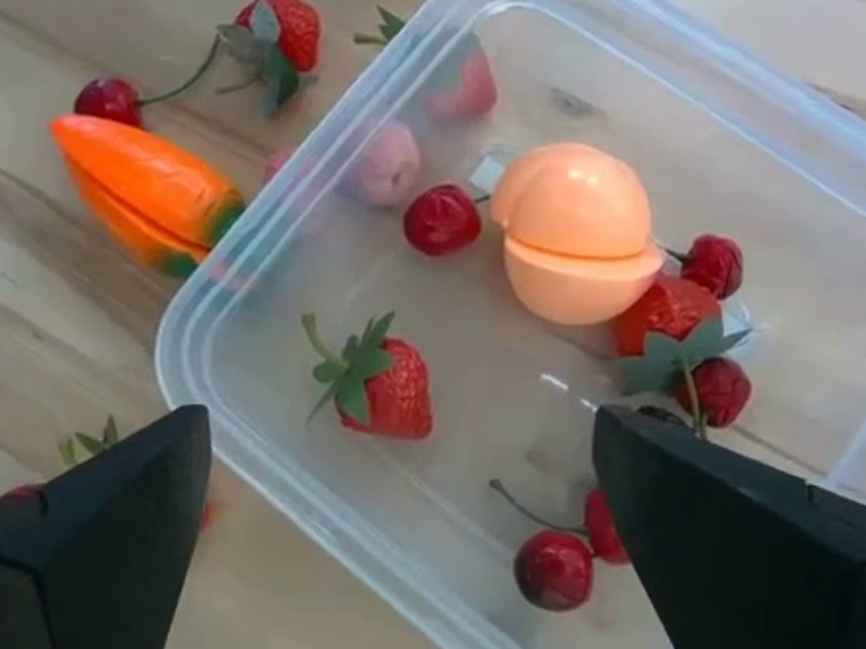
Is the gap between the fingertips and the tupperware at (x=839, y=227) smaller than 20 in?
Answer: Yep.
